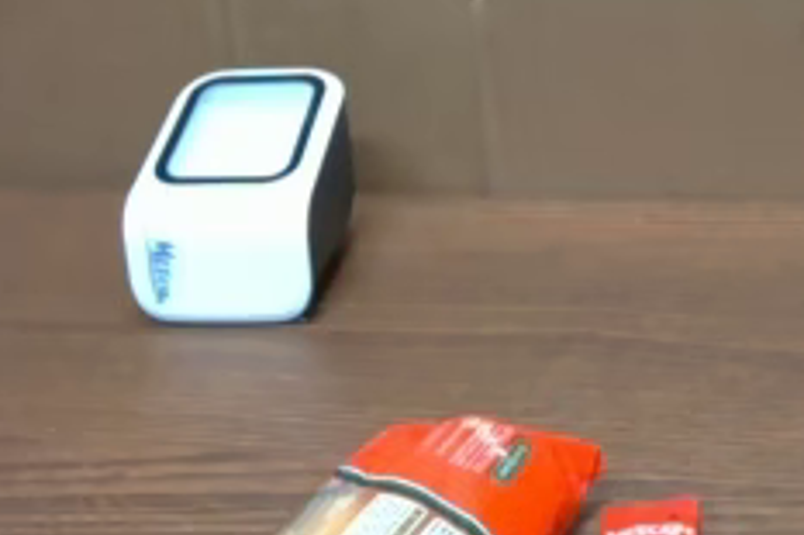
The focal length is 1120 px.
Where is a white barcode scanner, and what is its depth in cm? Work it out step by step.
Position in the image: (246, 184)
Edge pixels: (129, 196), (353, 196)
Size in pixels = 353 - 129 = 224 px
Physical size ≈ 10.7 cm
Distance from the camera = focal length × physical size / size in pixels = 1120 × 10.7 / 224 = 53.5 cm
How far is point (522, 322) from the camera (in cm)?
51.7
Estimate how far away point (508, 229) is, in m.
0.614
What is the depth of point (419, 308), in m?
0.536
